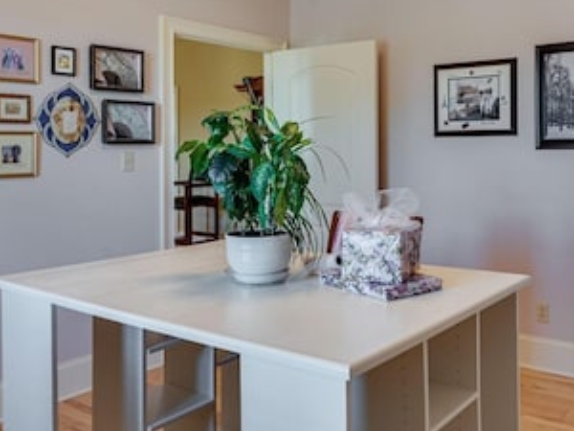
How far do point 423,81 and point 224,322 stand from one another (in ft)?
8.64

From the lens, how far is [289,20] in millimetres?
4256

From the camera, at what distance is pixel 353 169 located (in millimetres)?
3800

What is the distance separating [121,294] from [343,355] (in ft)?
2.59

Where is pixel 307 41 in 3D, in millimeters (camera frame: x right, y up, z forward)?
(151, 1255, 4179)

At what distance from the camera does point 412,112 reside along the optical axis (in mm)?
3661

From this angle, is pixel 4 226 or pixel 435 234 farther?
pixel 435 234

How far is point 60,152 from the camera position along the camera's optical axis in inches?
126

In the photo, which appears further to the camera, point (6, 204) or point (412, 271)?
point (6, 204)

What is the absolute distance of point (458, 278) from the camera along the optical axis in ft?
5.66

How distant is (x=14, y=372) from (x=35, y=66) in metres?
1.71

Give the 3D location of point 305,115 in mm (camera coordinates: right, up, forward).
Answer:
(135, 686, 4036)

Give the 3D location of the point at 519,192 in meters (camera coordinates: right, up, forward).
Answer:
(1.33, 0.13, 3.22)

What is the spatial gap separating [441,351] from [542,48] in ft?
7.03

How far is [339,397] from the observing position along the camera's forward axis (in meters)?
1.11

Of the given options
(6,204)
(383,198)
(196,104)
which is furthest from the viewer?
(196,104)

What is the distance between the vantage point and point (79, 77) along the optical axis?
3.22 m

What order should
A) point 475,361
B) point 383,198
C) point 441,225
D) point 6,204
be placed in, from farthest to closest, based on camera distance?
point 441,225 > point 6,204 > point 383,198 > point 475,361

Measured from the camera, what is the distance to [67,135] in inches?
126

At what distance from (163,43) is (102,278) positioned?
2.01 meters

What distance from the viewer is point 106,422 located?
2.03 metres

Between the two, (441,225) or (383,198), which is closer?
(383,198)

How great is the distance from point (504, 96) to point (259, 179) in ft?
6.96
